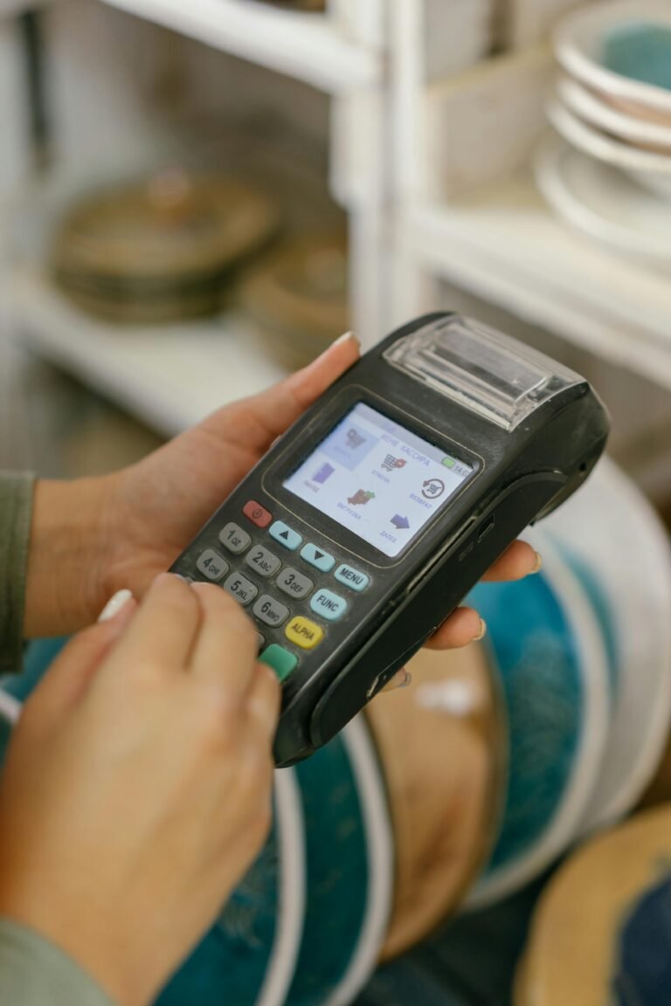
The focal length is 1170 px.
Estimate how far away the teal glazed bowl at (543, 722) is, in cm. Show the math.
Edge pixels: (536, 535), (534, 878)
Actual span ≈ 26.1 cm
Span in pixels = sqrt((536 - 534)^2 + (878 - 535)^2) = 343 px
Distance from the camera = focal length * actual span / span in pixels = 1170 * 26.1 / 343 = 89.0 cm
